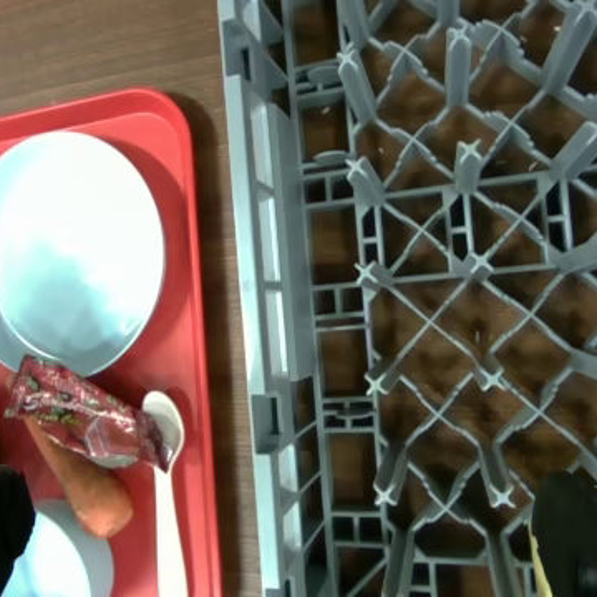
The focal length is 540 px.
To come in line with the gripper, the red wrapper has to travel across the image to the right.
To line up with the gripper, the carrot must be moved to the right in this image.
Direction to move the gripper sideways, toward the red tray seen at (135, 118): left.
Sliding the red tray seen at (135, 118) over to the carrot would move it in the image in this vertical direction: down.
